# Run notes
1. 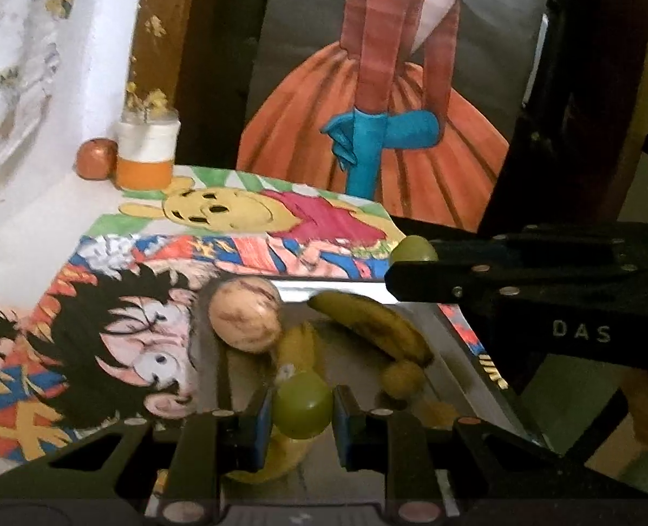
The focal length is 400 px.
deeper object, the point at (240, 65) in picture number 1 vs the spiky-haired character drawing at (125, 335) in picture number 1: point at (240, 65) in picture number 1
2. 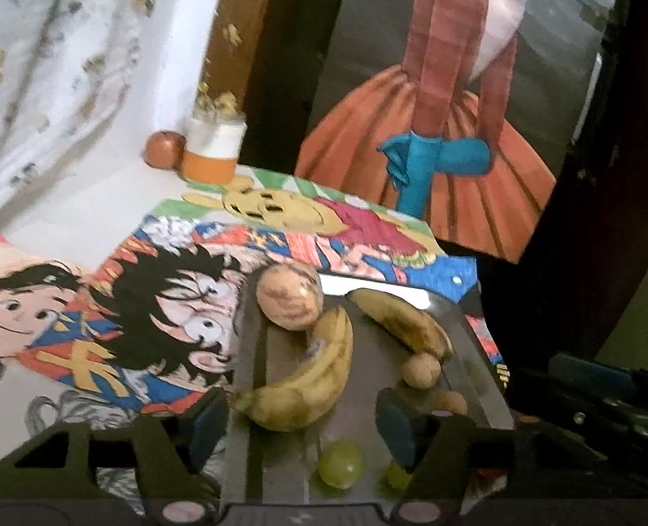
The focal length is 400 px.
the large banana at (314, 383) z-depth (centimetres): 22.1
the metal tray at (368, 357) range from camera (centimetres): 31.1
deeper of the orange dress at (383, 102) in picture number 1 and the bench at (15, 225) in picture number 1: orange dress
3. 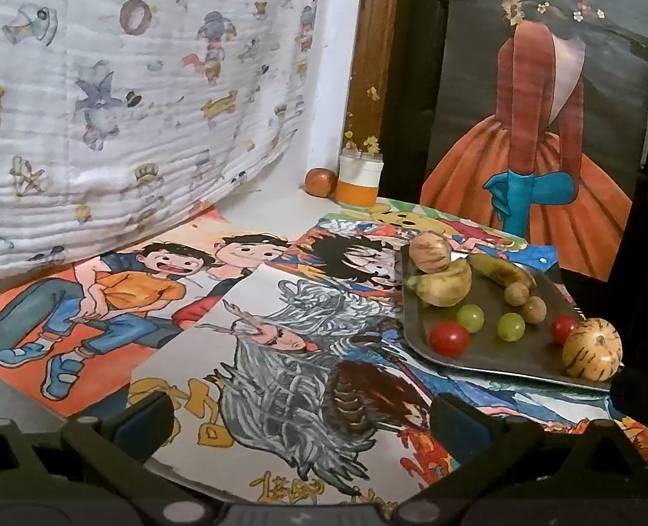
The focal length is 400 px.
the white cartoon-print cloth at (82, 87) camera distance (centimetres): 25.3
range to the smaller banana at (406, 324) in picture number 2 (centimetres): 33.1
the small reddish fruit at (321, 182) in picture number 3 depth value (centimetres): 81.1
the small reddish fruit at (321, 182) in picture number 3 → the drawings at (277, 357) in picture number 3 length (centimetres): 59.6
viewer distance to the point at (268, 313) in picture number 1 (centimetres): 25.6
